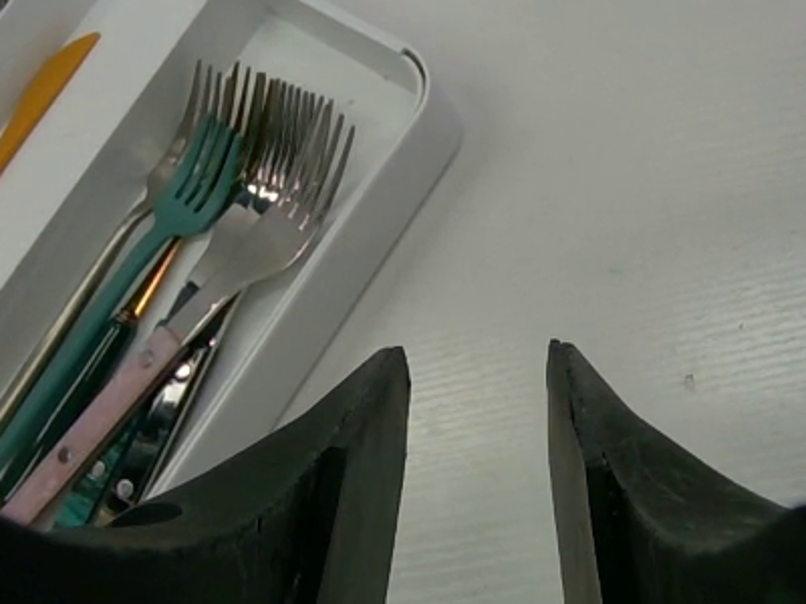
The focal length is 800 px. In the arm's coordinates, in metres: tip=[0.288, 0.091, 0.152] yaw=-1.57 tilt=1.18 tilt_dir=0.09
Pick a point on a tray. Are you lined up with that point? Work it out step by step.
Tray: at (170, 1)
Spot straight below the gripper: (572, 428)
Offset right in the image ≈ -0.166 m
Offset up in the image ≈ 0.183 m
Image right, in the arm's axes = (cos(yaw), sin(yaw)) = (cos(-1.57), sin(-1.57)) = (0.001, -1.000)
Image up, in the arm's axes = (-sin(yaw), cos(yaw)) = (1.000, 0.001)
Move = offset right × image right + offset up × image up = -0.166 × (0.001, -1.000) + 0.183 × (1.000, 0.001) = (0.183, 0.166) m
New position = tip + move = (0.288, 0.091) + (0.183, 0.166) = (0.471, 0.257) m
Distance to move = √(0.183² + 0.166²) = 0.247 m
Lined up (within 0.02 m)? 0.247 ≥ 0.02, so no
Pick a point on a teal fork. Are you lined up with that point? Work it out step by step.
Teal fork: at (202, 186)
Spot straight below the gripper: (572, 428)
Offset right in the image ≈ -0.137 m
Offset up in the image ≈ 0.093 m
Image right, in the arm's axes = (cos(yaw), sin(yaw)) = (cos(-1.57), sin(-1.57)) = (0.001, -1.000)
Image up, in the arm's axes = (-sin(yaw), cos(yaw)) = (1.000, 0.001)
Move = offset right × image right + offset up × image up = -0.137 × (0.001, -1.000) + 0.093 × (1.000, 0.001) = (0.093, 0.137) m
New position = tip + move = (0.288, 0.091) + (0.093, 0.137) = (0.381, 0.228) m
Distance to move = √(0.093² + 0.137²) = 0.166 m
Lined up (within 0.02 m)? 0.166 ≥ 0.02, so no
